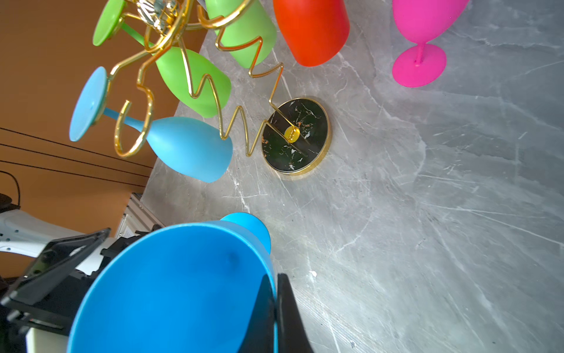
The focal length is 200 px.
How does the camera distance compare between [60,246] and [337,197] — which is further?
[337,197]

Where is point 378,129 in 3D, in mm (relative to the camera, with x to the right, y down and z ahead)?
(181, -67, 345)

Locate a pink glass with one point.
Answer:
(424, 37)

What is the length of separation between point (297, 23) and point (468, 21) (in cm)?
30.4

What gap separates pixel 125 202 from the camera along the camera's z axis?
2.369 feet

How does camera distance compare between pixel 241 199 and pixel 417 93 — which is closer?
pixel 417 93

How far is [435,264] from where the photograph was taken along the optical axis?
26.9 cm

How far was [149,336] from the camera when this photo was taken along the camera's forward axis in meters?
0.101

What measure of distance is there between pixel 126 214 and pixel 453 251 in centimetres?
89.7

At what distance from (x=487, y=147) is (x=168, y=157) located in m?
0.431

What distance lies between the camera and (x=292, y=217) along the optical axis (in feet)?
1.281

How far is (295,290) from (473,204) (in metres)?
0.294

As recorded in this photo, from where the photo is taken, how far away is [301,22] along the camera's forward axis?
22.0cm

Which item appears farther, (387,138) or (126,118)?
(387,138)

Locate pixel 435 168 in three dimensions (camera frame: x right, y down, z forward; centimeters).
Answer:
(23.8, -0.2, 29.2)

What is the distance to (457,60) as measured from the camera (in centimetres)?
30.9

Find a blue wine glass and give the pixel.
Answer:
(170, 290)

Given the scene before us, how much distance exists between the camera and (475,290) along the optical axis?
0.805 ft

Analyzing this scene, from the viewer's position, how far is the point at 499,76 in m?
0.279
